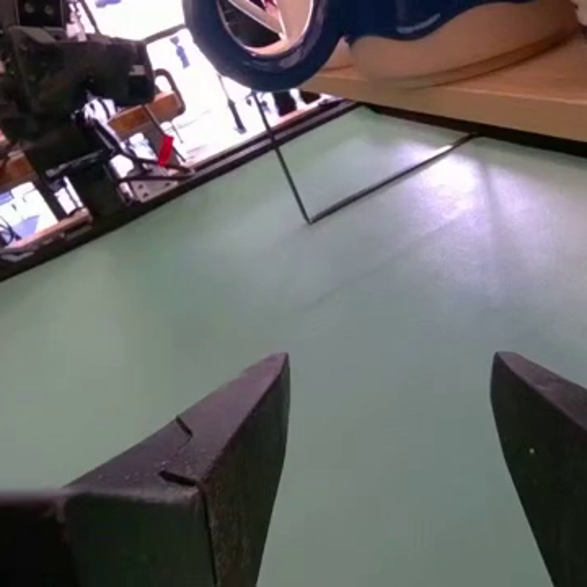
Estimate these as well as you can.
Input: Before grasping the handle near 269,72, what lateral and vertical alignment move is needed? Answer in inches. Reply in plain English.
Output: Slide 1.8 in left and 2.6 in up.
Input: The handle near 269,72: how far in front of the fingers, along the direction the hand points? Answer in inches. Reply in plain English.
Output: Something like 5.4 in.
